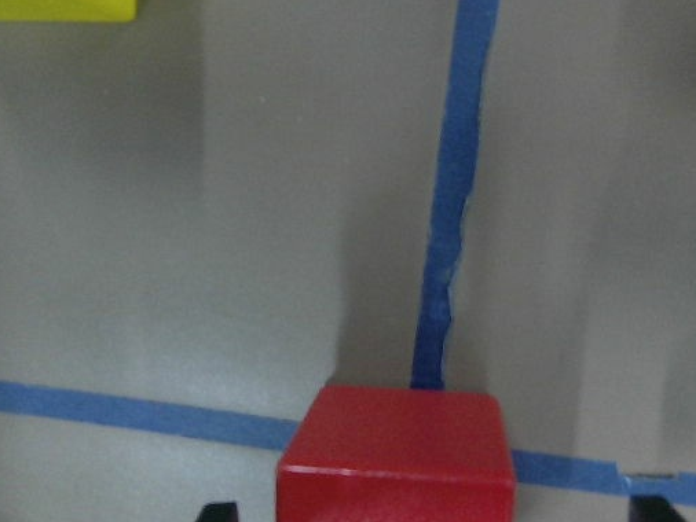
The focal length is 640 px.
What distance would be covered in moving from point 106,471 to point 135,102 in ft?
0.359

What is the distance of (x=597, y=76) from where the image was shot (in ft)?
0.513

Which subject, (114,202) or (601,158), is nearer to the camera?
(601,158)

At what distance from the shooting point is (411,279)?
0.564 ft

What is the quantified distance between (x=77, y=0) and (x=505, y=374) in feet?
0.455

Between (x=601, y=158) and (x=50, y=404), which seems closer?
(x=601, y=158)

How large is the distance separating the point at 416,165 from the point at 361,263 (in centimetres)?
3.0

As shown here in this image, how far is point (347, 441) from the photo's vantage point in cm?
14.4

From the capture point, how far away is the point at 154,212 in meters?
0.180

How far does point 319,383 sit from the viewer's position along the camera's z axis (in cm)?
18.1

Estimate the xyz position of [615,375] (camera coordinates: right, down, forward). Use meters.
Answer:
(0.072, 0.031, 0.167)

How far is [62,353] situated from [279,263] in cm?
7.2

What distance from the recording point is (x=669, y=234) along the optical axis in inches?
6.28

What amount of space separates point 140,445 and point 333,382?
0.205 ft

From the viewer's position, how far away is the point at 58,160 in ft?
0.596

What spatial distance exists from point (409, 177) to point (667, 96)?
67 millimetres

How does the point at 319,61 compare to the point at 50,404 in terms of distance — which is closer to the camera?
the point at 319,61

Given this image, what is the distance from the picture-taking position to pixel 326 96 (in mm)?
167

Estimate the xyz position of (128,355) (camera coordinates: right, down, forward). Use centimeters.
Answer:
(-6.3, 2.7, 18.8)

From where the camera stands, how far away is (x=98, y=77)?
17.6 centimetres

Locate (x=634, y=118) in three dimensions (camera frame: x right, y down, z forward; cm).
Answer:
(7.1, -3.5, 15.7)
